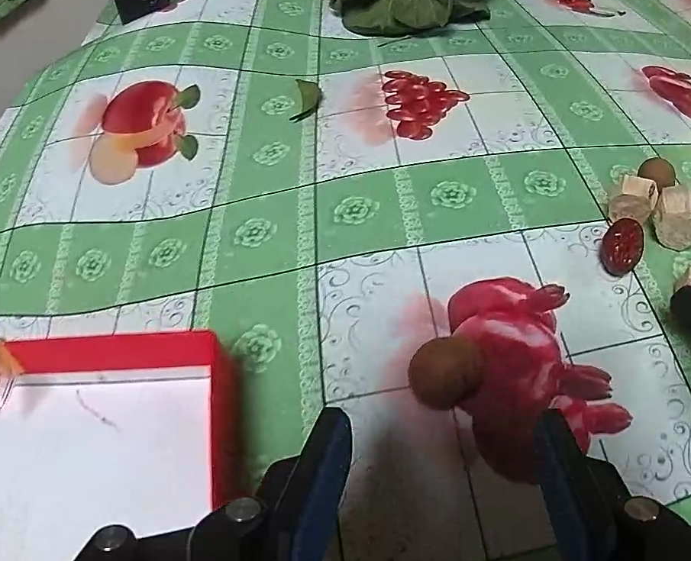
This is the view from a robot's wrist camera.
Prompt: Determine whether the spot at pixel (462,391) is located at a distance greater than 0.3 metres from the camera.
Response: No.

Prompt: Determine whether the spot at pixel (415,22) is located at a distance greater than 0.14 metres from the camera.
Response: Yes.

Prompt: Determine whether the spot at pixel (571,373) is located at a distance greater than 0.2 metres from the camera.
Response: No.

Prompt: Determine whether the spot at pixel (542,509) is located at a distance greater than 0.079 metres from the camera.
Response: Yes.

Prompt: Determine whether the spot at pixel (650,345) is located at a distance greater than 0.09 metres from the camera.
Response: Yes.

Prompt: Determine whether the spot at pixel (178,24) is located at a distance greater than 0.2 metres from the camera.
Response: Yes.

